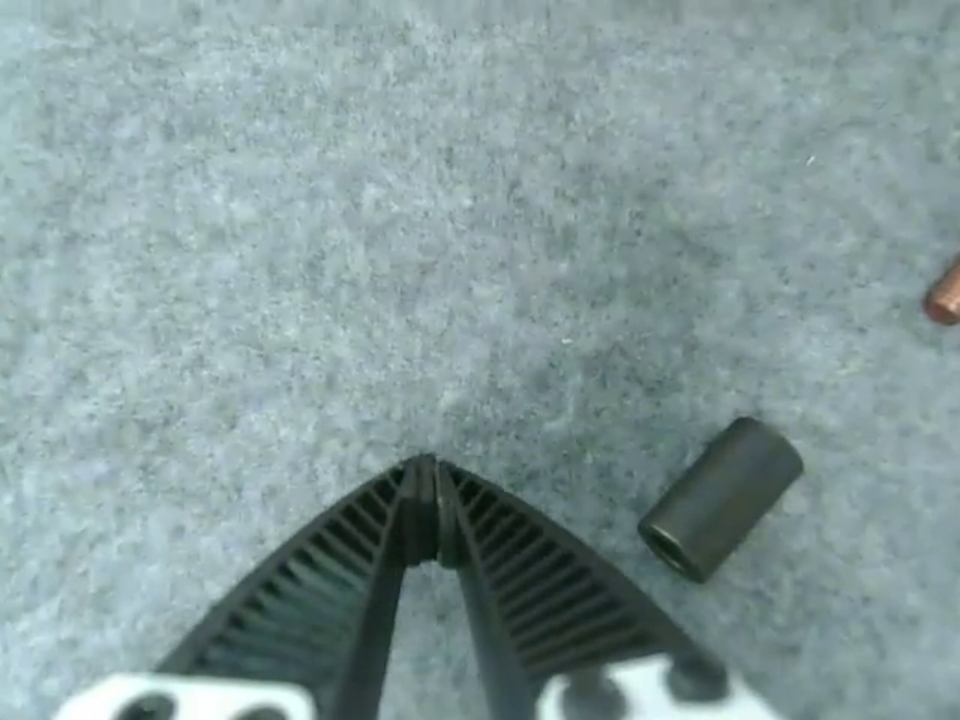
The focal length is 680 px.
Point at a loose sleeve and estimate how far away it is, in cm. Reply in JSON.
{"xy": [720, 500], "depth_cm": 14.2}
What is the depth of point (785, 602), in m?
0.150
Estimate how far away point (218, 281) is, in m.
0.168
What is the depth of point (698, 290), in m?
0.171
